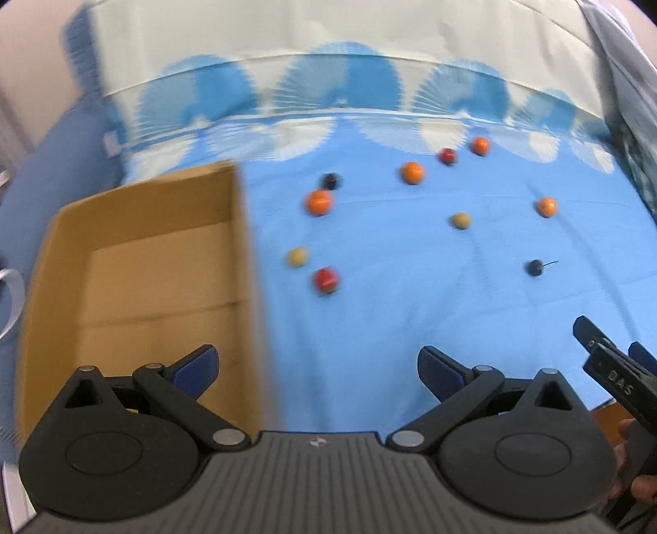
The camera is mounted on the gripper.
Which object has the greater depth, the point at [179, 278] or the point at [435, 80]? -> The point at [435, 80].
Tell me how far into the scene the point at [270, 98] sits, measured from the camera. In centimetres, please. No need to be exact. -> 52 cm.
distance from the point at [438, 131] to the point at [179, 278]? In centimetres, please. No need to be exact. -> 60 cm.
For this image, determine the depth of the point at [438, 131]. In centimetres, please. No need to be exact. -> 59 cm.
